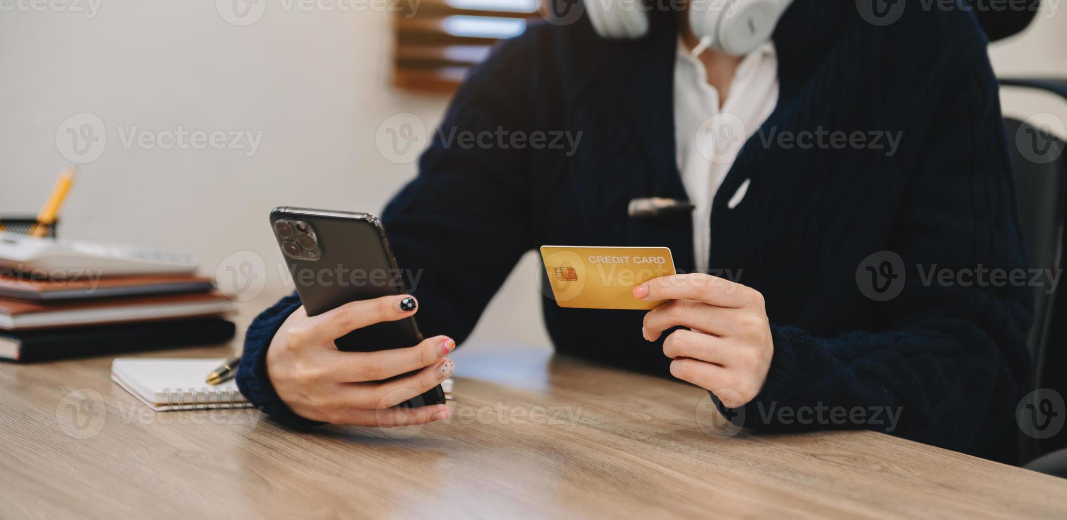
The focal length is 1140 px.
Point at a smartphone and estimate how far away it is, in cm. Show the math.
Position in the image: (347, 275)
Edge pixels: (283, 206), (443, 403)
Size in pixels = √((443 − 283)² + (403 − 206)²) = 254 px
Actual size ≈ 15.5 cm
Distance from the camera = focal length × actual size / size in pixels = 1140 × 15.5 / 254 = 69.6 cm
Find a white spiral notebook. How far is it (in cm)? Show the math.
Position in the image: (176, 383)
Edge pixels: (111, 372), (251, 404)
Size in pixels = √((251 − 111)² + (404 − 372)²) = 144 px
Actual size ≈ 10.0 cm
Distance from the camera = focal length × actual size / size in pixels = 1140 × 10.0 / 144 = 79.2 cm
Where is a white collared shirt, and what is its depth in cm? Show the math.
Position in the image: (717, 130)
Edge pixels: (698, 269), (753, 51)
Size in pixels = √((753 − 698)² + (269 − 51)²) = 225 px
Actual size ≈ 19.5 cm
Distance from the camera = focal length × actual size / size in pixels = 1140 × 19.5 / 225 = 98.8 cm
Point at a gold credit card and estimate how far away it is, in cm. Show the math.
Position in the image: (603, 275)
Edge pixels: (549, 276), (673, 273)
Size in pixels = √((673 − 549)² + (276 − 273)²) = 124 px
Actual size ≈ 7.6 cm
Distance from the camera = focal length × actual size / size in pixels = 1140 × 7.6 / 124 = 69.9 cm
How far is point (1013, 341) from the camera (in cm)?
82.8
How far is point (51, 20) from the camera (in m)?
1.287
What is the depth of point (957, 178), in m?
0.870
